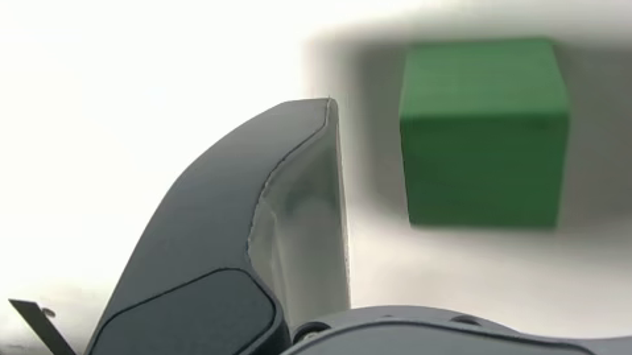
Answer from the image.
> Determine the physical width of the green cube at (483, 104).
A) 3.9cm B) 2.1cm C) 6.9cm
A)
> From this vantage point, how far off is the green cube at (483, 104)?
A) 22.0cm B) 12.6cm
B)
